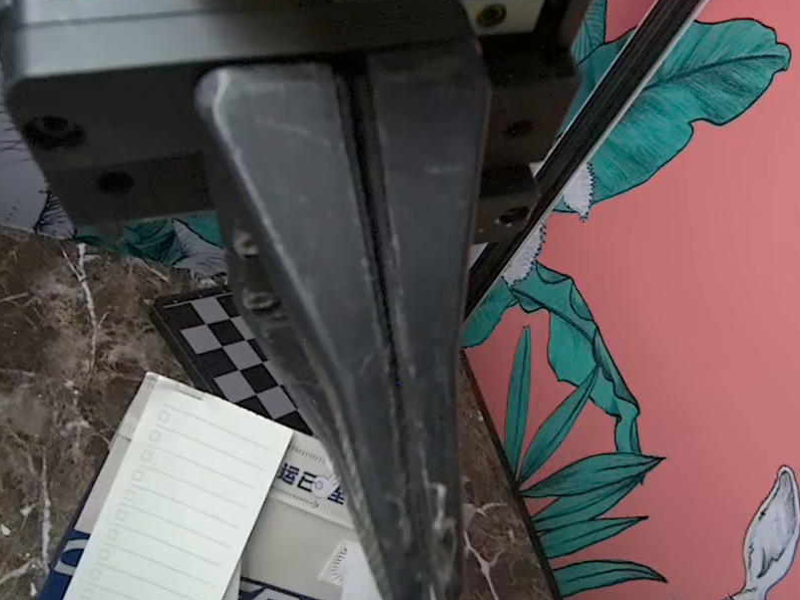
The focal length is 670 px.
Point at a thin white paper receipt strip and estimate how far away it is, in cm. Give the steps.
Location: (154, 575)
Edge pixels: (100, 512), (237, 567)
Apparent size = √((237 − 100)² + (567 − 512)²) = 148 px
Real size ≈ 7.1 cm
Distance from the camera = focal length × real size / apparent size = 670 × 7.1 / 148 = 32.1 cm
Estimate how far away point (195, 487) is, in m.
0.333
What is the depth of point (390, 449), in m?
0.098
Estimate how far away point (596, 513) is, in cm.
77.5
